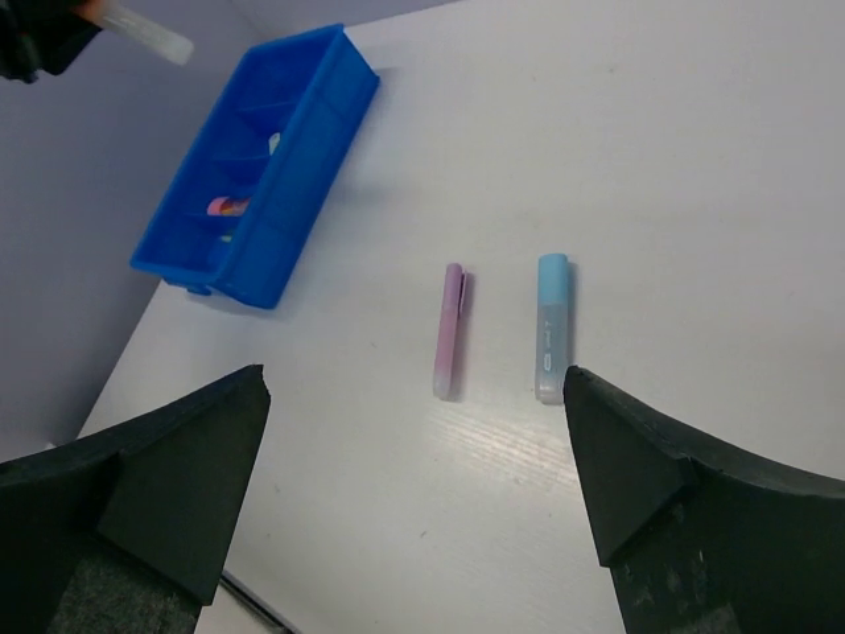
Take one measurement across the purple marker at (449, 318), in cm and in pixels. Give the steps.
Actual span ~ 11.7 cm
Edges: (439, 397), (457, 264)
Apparent span = sqrt((457 - 439)**2 + (397 - 264)**2) = 134 px
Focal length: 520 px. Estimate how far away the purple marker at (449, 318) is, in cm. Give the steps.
Depth = focal length * actual span / apparent span = 520 * 11.7 / 134 = 45.4 cm
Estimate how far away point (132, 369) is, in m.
0.689
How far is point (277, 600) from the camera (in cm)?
42.9
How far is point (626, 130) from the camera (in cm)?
44.2
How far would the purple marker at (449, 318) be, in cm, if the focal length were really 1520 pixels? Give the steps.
Depth = focal length * actual span / apparent span = 1520 * 11.7 / 134 = 132.7 cm
